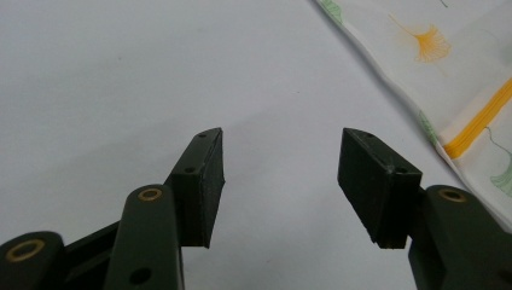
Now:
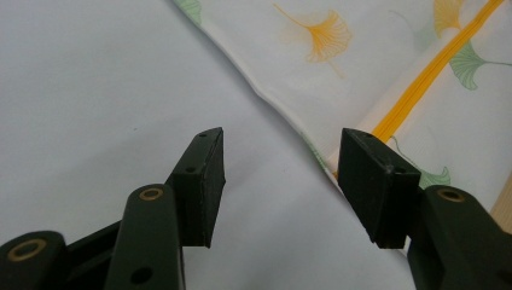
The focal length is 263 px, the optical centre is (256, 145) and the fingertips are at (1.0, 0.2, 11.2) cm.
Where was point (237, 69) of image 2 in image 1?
[366, 59]
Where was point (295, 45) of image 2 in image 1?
[405, 48]
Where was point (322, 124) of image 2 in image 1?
[433, 107]
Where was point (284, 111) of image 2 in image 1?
[403, 94]
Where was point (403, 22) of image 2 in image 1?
[493, 39]
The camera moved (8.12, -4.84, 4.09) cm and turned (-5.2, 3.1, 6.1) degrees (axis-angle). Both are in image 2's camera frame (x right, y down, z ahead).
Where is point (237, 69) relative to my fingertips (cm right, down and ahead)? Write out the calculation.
Match in image 1: (366, 59)
Lens distortion: small
Without the rotation = (366, 59) rotated by (5.2, -3.1, -6.1) degrees = (342, 23)
Disparity in x = 342 − 237 = 105 px
Pixels from centre = 342 − 256 = 86 px
Depth = (focal length × move right − pixels from centre × move ahead) / disparity = (263 × 8.12 − 86 × 4.09) / 105 = (2135.56 − 351.74) / 105 = 1783.82 / 105 = 17.0 cm
Right of the camera = (x − centre x) × depth / focal length = (237 − 256) × 17.0 / 263 = -1.2 cm
Down from the camera = (y − centre y) × depth / focal length = (69 − 145) × 17.0 / 263 = -4.9 cm
Offset = (right, down, depth) − fingertips = (-1.2, -4.9, 17.0) − (1.0, 0.2, 11.2) = (-2.2, -5.1, 5.8) cm
Would closing now pinch that exact spot? no
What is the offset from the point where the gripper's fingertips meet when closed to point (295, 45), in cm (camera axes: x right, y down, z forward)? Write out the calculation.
Match in image 1: (405, 48)
Lens distortion: small
Without the rotation = (405, 48) rotated by (5.2, -3.1, -6.1) degrees = (380, 8)
Disparity in x = 380 − 295 = 85 px
Pixels from centre = 380 − 256 = 124 px
Depth = (focal length × move right − pixels from centre × move ahead) / disparity = (263 × 8.12 − 124 × 4.09) / 85 = (2135.56 − 507.16) / 85 = 1628.4 / 85 = 19.2 cm
Right of the camera = (x − centre x) × depth / focal length = (295 − 256) × 19.2 / 263 = 2.8 cm
Down from the camera = (y − centre y) × depth / focal length = (45 − 145) × 19.2 / 263 = -7.3 cm
Offset = (right, down, depth) − fingertips = (2.8, -7.3, 19.2) − (1.0, 0.2, 11.2) = (1.8, -7.5, 8.0) cm
Would closing now pinch that exact spot? no
